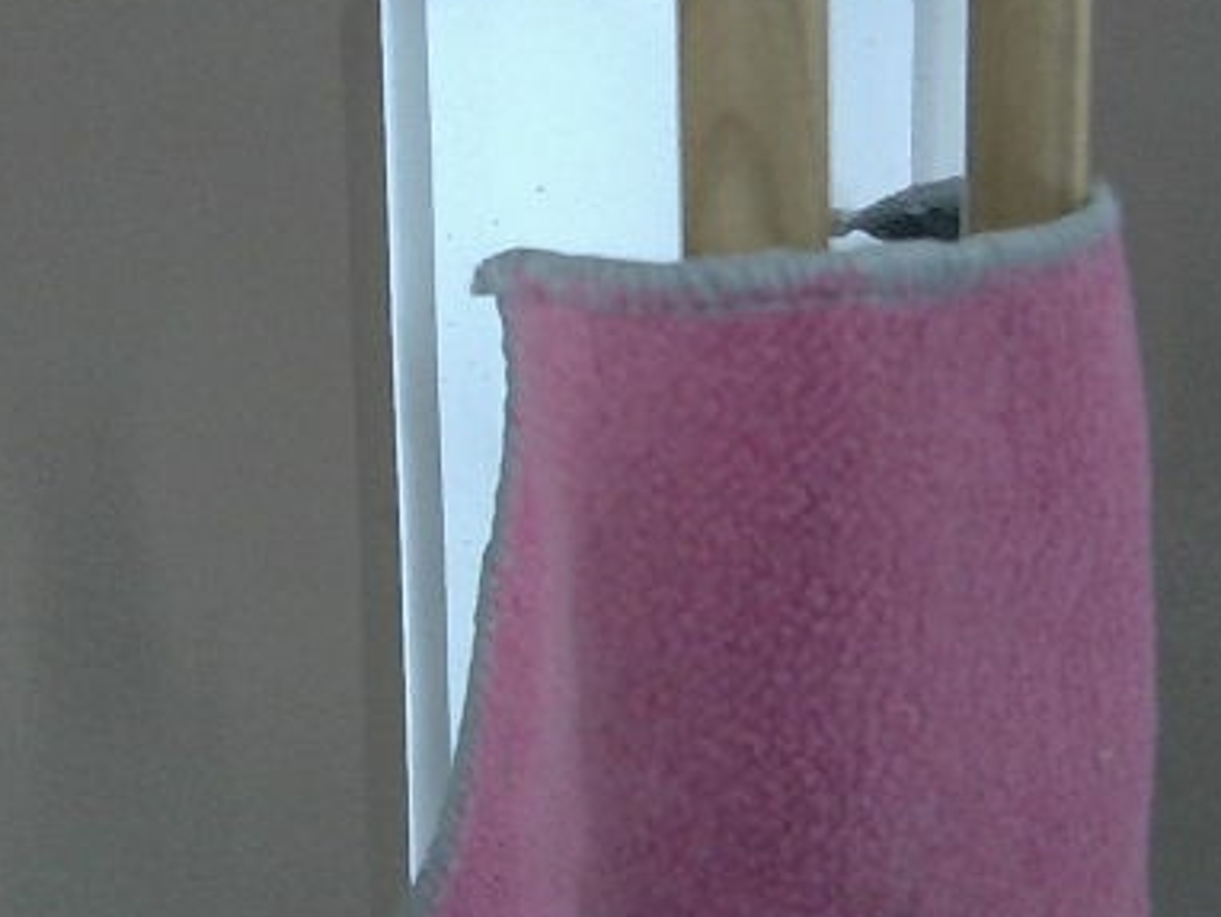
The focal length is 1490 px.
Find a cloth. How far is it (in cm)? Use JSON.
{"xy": [807, 714], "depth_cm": 14.6}
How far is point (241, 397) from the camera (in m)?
0.269
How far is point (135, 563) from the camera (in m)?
0.269
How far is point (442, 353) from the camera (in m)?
0.273
